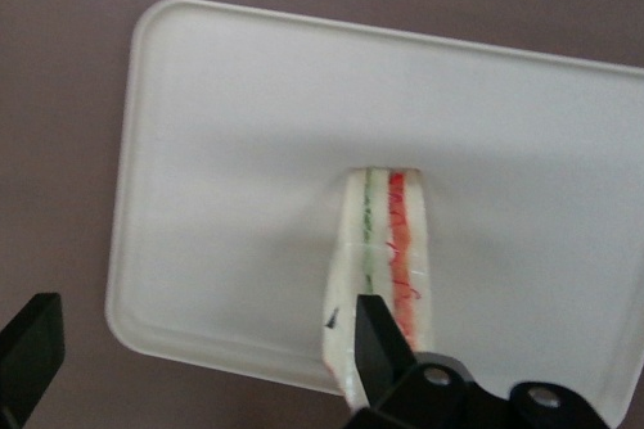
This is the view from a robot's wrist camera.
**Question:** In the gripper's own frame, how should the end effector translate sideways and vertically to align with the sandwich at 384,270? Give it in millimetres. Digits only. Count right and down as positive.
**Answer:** (93, 47)

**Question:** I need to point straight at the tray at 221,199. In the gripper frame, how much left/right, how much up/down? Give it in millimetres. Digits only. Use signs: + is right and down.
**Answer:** (-7, 22)

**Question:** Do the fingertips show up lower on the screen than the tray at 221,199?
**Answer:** yes

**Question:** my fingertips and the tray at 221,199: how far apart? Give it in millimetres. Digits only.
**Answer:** 198

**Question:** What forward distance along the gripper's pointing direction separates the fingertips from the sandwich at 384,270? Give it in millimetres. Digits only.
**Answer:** 128

